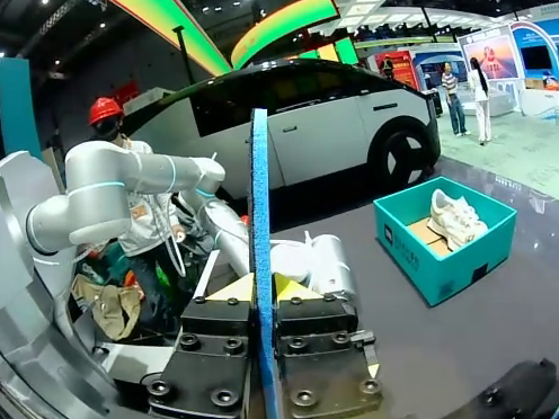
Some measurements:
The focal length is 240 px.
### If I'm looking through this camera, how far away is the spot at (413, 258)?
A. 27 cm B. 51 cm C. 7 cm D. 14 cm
B

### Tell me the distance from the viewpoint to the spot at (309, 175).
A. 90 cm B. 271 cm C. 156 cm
B

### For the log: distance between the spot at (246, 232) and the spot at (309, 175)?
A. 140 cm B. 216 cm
B

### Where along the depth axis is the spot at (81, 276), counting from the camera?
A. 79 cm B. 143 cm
B

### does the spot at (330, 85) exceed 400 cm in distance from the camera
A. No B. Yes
A

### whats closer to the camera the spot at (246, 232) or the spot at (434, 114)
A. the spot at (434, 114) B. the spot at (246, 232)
B

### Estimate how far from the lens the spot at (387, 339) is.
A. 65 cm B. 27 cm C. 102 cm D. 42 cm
D

